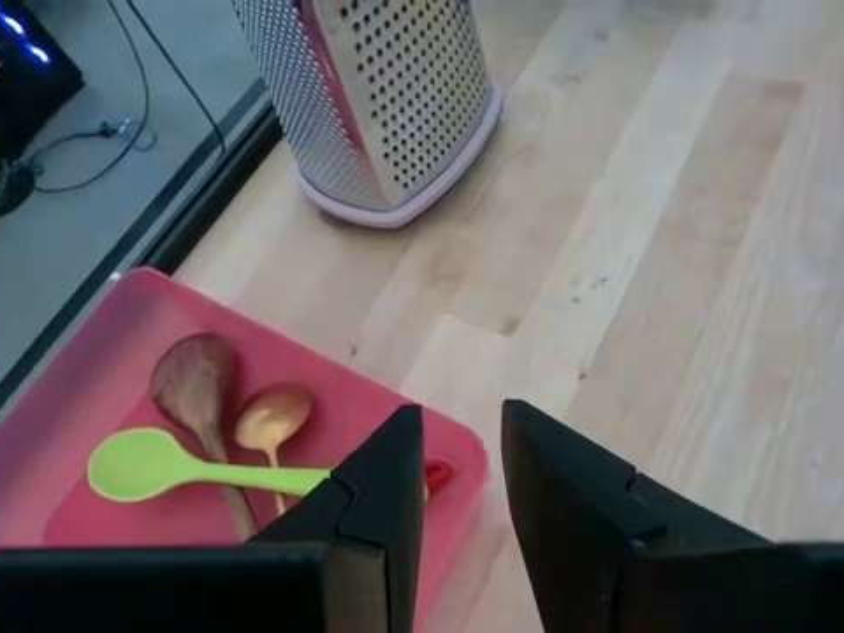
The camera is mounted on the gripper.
Operator: Horizontal and vertical move so the jaws point at the green spoon seen at 143,465? Roughly is fine.
Robot: left: 17 cm / down: 14 cm
Operator: Would you need to slide right to line up with the brown spoon seen at 276,414?
Robot: no
Operator: Is the gripper going to be short of the green spoon seen at 143,465 even after moving 8 cm in the direction it points?
Robot: yes
Operator: How far does the hand need to go straight ahead to be even with the brown spoon seen at 276,414? Roughly is fine.
Robot: 21 cm
